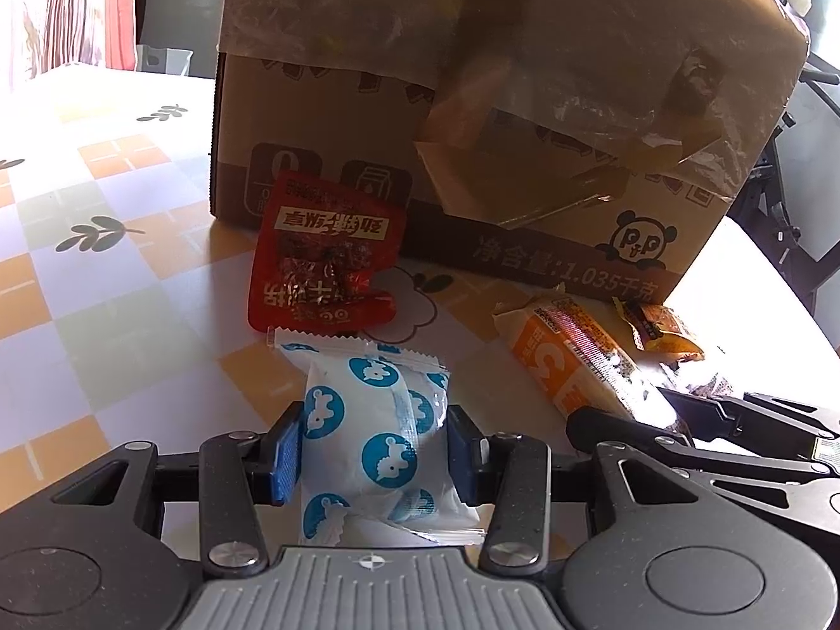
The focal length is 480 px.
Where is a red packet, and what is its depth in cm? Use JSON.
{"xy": [324, 270], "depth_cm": 21.8}
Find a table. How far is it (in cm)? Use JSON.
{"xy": [67, 255], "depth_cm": 20.4}
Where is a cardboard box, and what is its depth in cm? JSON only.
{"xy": [479, 64], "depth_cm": 18.0}
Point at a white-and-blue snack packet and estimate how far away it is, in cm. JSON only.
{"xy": [378, 438], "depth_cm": 12.8}
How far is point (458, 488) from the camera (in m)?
0.12
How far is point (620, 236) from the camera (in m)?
0.24
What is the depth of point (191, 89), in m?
0.40
